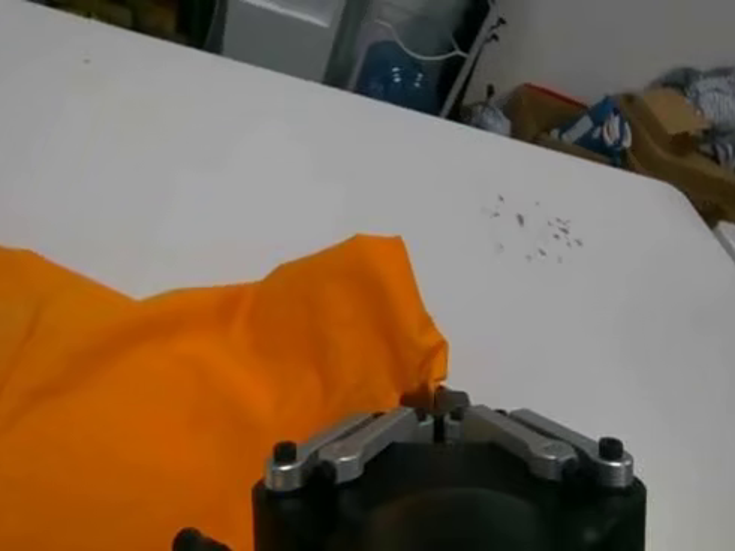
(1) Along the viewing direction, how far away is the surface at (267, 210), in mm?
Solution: 378 mm
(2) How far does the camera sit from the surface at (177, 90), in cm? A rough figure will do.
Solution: 43 cm
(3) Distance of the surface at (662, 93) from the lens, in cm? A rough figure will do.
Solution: 193 cm
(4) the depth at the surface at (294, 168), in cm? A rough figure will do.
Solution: 42 cm
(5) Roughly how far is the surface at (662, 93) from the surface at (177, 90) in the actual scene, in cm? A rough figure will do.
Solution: 212 cm
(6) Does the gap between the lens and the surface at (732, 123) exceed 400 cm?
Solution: no
